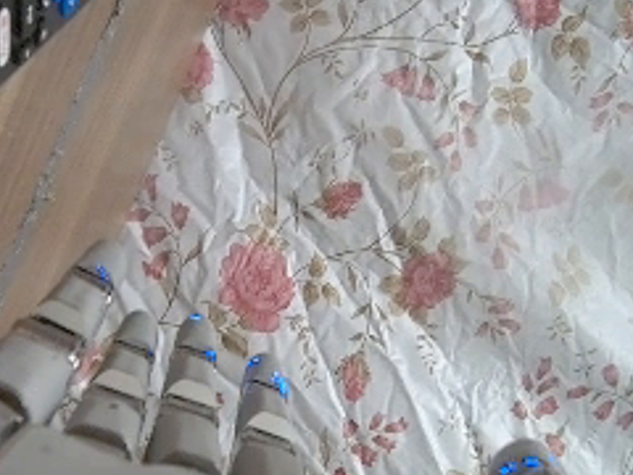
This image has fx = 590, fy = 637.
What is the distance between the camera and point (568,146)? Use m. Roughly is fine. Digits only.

0.65

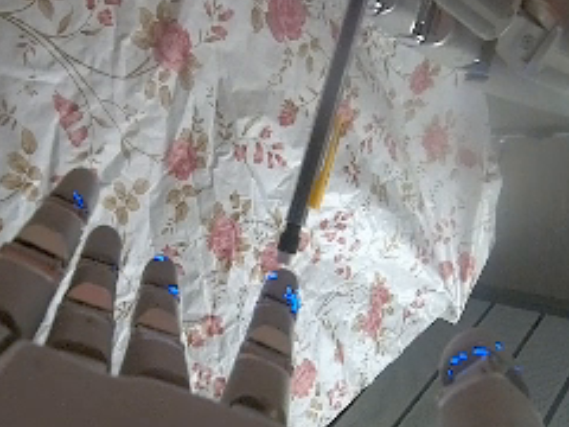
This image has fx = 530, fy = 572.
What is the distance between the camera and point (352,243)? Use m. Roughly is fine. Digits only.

0.91

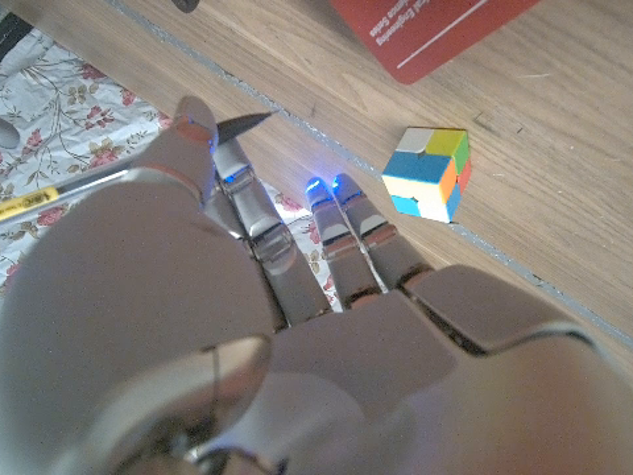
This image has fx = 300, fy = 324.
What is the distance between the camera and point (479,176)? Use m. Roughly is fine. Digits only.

0.26

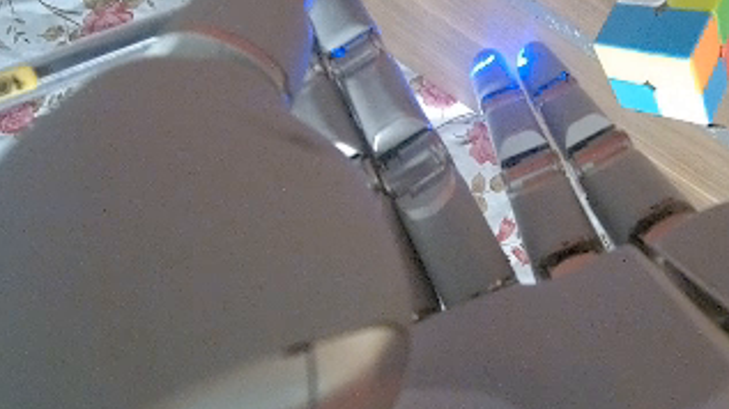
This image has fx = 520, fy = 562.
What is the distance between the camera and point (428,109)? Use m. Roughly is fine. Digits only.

0.59

